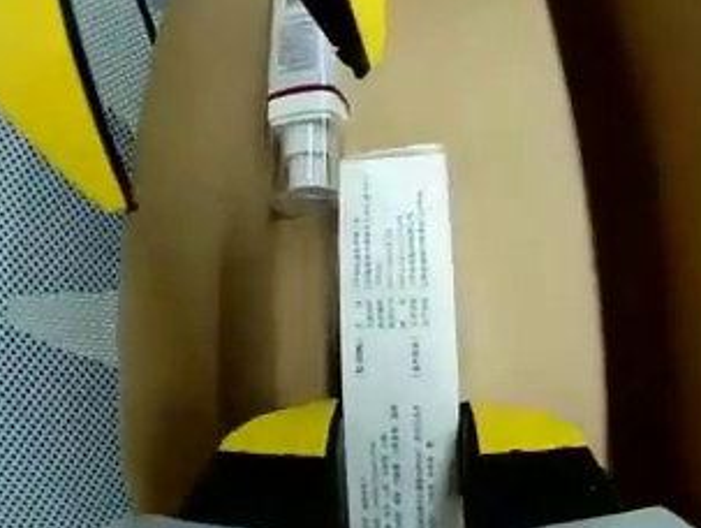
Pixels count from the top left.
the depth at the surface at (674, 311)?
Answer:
Looks like 136 mm.
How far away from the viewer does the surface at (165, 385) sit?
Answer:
About 120 mm from the camera.
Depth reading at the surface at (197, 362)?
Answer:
I'd say 135 mm.
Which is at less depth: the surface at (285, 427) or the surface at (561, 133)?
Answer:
The surface at (285, 427), I think.
